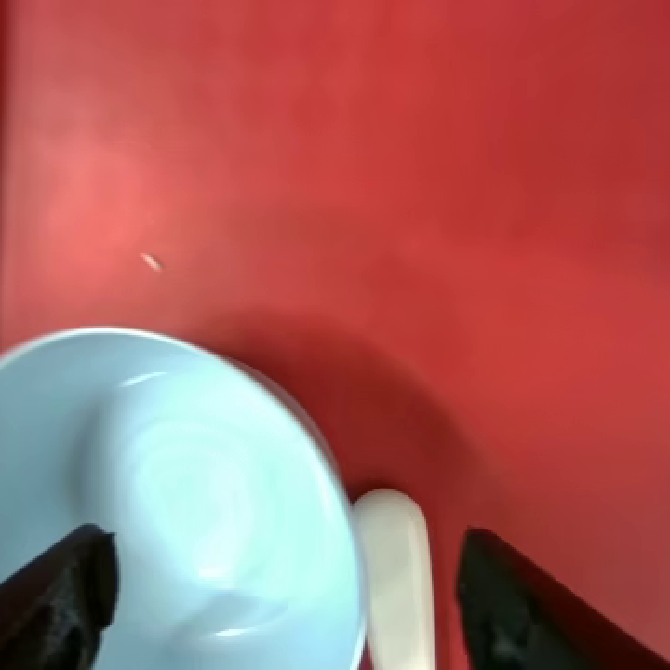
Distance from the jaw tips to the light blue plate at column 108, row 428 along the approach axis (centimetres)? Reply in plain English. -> Projected onto the approach axis, the distance from the fingertips to the light blue plate at column 108, row 428 comes to 8.6 centimetres.
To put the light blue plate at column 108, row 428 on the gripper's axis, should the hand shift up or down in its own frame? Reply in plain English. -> In the gripper's frame, pointing straight at the light blue plate at column 108, row 428 requires the gripper to move down.
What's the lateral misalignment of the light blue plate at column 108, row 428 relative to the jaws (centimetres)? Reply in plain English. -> The arm's lateral step to align the jaws with the light blue plate at column 108, row 428 is 5.4 centimetres to the left.
